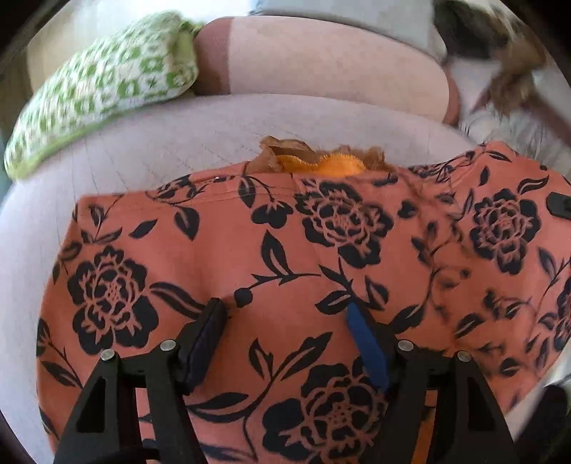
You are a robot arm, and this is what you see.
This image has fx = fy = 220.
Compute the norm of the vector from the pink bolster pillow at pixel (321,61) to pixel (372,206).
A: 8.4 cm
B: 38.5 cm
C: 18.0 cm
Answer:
B
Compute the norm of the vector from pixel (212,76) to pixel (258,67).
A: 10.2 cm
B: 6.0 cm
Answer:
A
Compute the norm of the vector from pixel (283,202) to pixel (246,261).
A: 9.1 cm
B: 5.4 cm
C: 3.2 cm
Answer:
B
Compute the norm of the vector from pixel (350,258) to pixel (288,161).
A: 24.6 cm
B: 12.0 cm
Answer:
B
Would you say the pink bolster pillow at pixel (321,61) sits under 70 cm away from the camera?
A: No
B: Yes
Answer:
B
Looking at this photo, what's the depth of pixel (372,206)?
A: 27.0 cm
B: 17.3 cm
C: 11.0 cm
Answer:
B
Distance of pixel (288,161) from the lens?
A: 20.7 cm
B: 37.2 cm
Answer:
A
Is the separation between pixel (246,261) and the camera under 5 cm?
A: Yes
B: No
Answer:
B
